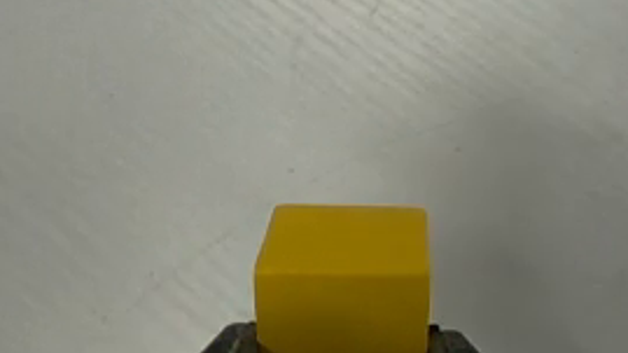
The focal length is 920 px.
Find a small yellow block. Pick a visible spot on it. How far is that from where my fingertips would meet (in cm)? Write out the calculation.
Where the fingertips would meet: pixel (342, 347), depth ≈ 14.9 cm
Small yellow block: pixel (342, 270), depth ≈ 13.2 cm
Forward = object depth - fingertip depth = 13.2 - 14.9 = -1.7 cm
Right of the fingertips ≈ 0.0 cm
Down from the fingertips ≈ -1.3 cm
Straight-line distance = sqrt(forward^2 + right^2 + down^2) = sqrt((-1.7)^2 + 0.0^2 + (-1.3)^2) = 2.1 cm
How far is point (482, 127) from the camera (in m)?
0.222
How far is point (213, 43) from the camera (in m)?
0.228
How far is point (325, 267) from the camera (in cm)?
13.3
